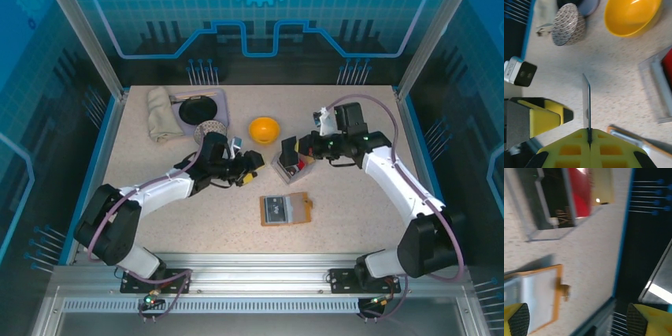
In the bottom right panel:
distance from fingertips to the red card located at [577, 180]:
16.6 centimeters
